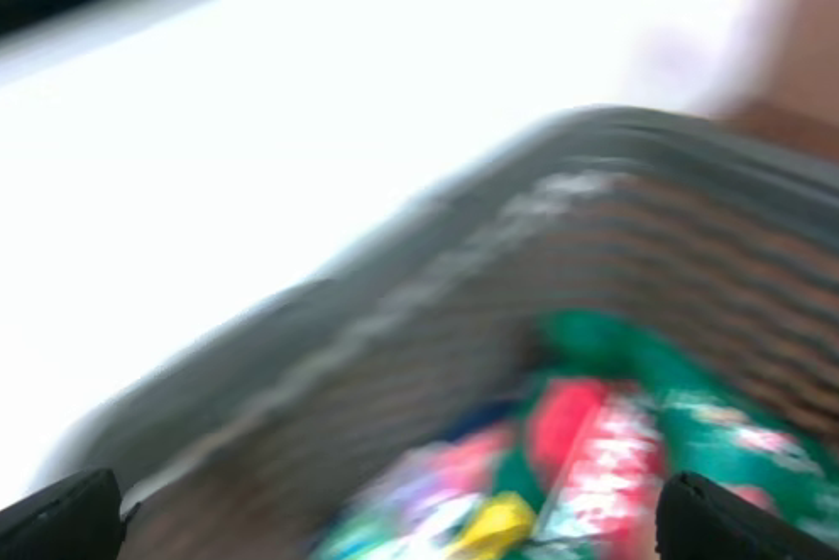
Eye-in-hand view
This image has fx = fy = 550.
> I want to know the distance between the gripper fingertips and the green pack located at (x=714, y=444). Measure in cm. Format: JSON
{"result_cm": 28.1}
